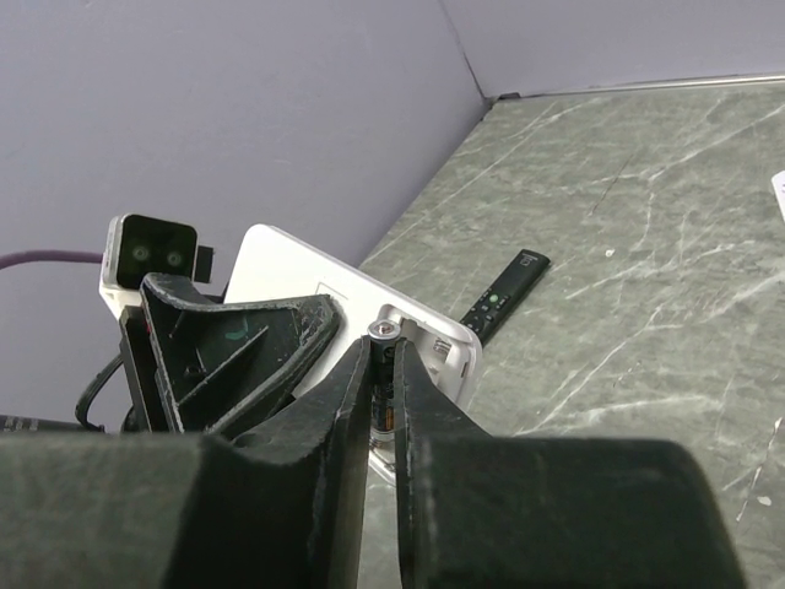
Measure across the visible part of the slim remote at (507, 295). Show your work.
Physical size ≈ 3.5 cm
Opposite edges: (493, 284), (518, 304)
Apparent size = sqrt((518 - 493)^2 + (304 - 284)^2) = 32 px
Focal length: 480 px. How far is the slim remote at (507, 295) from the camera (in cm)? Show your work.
Depth = focal length * physical size / apparent size = 480 * 3.5 / 32 = 52.5 cm
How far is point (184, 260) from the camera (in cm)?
27.7
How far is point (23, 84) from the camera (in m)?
0.443
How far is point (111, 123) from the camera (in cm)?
49.4
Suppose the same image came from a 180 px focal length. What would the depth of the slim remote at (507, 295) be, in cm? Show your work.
Depth = focal length * physical size / apparent size = 180 * 3.5 / 32 = 19.7 cm
